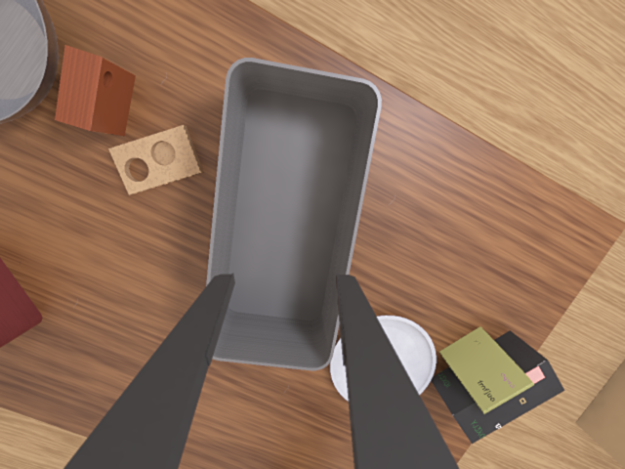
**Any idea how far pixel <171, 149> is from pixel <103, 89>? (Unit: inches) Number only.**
3

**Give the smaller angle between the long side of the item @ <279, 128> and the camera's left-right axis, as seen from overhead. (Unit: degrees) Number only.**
81

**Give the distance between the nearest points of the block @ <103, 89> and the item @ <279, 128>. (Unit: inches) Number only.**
4

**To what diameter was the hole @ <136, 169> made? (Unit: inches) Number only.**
1

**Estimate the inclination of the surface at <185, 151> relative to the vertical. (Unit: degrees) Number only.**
90

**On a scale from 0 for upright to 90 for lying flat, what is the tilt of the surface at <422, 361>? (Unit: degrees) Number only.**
72

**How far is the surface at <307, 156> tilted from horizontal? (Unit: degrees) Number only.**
0

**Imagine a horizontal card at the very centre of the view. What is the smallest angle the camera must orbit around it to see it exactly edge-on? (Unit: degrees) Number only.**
77

